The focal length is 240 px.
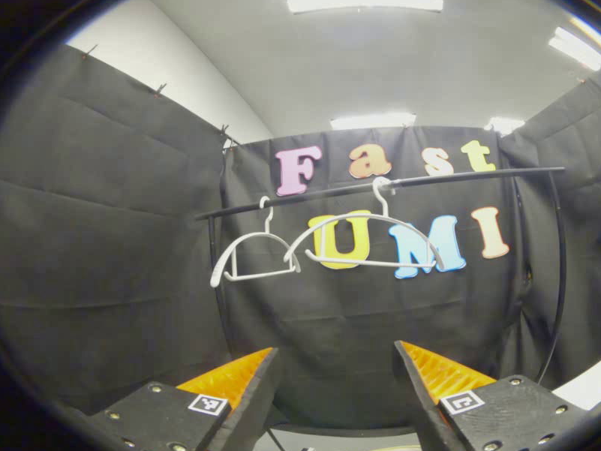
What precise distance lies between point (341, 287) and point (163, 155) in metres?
1.08

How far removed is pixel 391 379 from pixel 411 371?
104.9cm

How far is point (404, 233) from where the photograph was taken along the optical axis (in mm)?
1008

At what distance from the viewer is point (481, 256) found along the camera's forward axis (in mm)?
849

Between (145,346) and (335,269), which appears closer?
(145,346)

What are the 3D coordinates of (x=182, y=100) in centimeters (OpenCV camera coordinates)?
(-78.7, -90.0, 120.5)

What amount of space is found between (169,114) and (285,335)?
55.17 inches

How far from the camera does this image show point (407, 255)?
3.213 ft

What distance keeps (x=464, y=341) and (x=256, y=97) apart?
111.30 inches

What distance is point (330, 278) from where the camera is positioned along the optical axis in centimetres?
103.7

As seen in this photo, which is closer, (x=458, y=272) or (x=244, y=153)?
(x=458, y=272)

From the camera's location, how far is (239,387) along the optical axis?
0.10m

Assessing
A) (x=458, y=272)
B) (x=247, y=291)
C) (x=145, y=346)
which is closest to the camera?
(x=145, y=346)

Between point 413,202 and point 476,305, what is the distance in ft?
2.06

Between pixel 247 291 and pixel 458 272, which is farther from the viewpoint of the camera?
pixel 247 291

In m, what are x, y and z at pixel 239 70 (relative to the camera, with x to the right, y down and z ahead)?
(-0.634, -1.646, 1.760)

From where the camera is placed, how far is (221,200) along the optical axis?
1.35 metres

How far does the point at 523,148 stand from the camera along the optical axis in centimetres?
88.1

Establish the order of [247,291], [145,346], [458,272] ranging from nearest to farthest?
[145,346], [458,272], [247,291]

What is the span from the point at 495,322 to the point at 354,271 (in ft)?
2.45

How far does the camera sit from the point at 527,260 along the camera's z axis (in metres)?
0.74

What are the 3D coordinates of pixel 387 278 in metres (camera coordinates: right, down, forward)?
(0.370, 0.262, 0.957)

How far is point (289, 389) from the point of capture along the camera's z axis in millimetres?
922
